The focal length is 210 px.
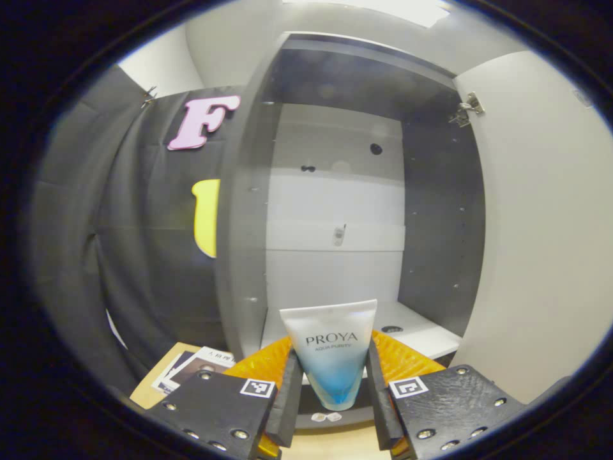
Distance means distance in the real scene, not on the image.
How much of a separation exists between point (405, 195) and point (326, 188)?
0.23 meters

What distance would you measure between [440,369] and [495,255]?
27.6 centimetres

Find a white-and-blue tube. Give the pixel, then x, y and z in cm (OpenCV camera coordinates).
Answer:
(331, 352), at (1.2, 7.7, 9.4)

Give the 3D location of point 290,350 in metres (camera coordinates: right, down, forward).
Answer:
(-0.013, 0.085, 0.108)

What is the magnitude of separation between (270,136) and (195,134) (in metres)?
0.59

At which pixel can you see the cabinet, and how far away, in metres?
(340, 210), 0.501 metres

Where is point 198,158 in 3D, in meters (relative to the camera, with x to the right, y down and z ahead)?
(-0.444, -0.321, 0.693)

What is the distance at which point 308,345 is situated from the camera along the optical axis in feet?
0.31

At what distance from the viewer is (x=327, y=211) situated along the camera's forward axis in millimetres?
498

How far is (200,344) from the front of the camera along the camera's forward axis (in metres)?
0.60

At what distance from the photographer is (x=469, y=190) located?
0.915ft

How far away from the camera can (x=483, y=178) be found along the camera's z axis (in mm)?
240

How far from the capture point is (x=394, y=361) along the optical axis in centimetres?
8.0

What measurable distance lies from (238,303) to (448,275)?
15.02 inches

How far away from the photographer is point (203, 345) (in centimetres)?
59.9

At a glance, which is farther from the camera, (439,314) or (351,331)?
(439,314)

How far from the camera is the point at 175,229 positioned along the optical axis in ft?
2.07

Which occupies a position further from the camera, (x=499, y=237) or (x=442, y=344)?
(x=442, y=344)

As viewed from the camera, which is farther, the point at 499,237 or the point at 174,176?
the point at 174,176
